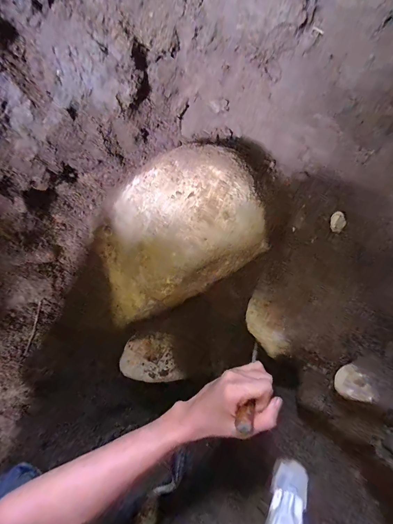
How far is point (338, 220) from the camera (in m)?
0.42
